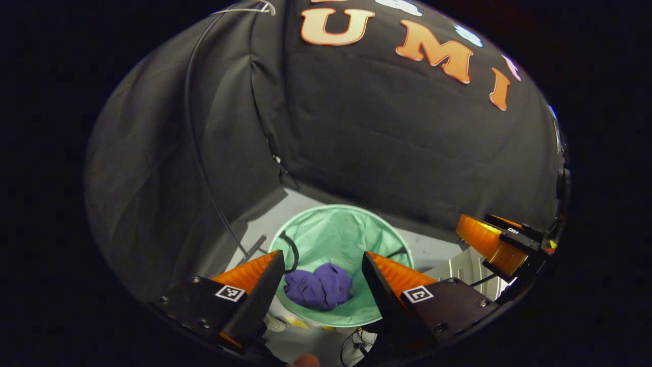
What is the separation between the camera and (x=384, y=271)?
116mm

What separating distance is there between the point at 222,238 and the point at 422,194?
1.081 meters

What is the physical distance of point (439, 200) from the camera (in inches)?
27.02

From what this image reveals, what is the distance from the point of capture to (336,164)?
0.785m

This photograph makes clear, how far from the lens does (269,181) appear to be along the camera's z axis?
937 mm

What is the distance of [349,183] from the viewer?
83.6 cm

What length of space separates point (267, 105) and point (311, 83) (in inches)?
10.40

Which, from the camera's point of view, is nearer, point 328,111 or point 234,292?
point 234,292

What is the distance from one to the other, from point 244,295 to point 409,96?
2.337ft

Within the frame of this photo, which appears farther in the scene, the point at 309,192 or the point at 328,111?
the point at 309,192

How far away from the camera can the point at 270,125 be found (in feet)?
2.461

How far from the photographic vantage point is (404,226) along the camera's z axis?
0.879 meters

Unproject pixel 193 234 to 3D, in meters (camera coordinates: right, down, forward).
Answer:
(-0.619, 0.258, 0.545)

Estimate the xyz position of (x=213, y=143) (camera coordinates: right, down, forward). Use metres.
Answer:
(-0.474, -0.204, 0.553)

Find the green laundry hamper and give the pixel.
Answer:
(336, 229)

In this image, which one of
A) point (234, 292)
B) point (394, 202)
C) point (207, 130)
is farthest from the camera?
point (394, 202)

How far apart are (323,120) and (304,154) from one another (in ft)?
0.773

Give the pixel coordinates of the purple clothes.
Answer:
(319,286)

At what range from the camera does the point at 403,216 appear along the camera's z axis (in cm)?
86.4
